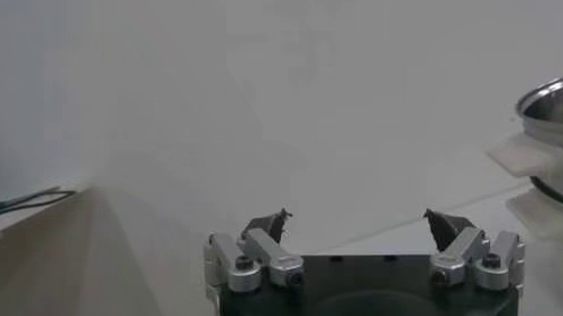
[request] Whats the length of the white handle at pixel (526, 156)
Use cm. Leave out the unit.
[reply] 6.5
